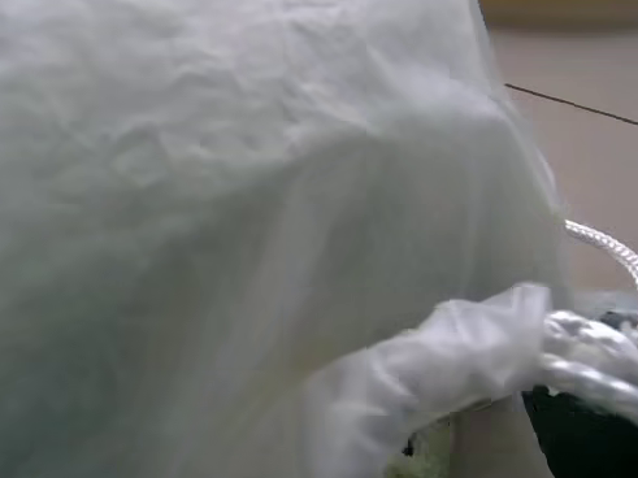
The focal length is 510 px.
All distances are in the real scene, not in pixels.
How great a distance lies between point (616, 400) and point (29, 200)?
78 millimetres

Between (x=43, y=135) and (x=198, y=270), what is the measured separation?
1.01 inches

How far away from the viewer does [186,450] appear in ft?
0.236

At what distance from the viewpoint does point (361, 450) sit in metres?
0.073

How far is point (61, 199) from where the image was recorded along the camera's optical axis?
0.202ft

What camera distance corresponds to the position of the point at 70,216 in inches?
2.42

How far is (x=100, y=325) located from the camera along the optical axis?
60 mm

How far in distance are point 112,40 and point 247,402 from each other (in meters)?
0.056

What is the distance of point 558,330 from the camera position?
7.7cm

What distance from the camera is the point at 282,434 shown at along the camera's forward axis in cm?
7.7

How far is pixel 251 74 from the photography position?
0.074 metres

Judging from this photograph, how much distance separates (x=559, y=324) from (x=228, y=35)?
0.064 metres

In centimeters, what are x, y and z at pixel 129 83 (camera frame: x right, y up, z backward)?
(-2.6, 2.1, -6.9)

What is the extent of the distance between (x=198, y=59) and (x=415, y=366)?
0.054 m

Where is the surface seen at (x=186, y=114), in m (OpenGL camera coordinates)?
(-0.018, 0.016, -0.068)

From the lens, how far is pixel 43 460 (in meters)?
0.064

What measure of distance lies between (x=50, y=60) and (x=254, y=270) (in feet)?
0.131

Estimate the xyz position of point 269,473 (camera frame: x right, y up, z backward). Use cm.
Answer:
(-0.7, -3.5, -7.5)
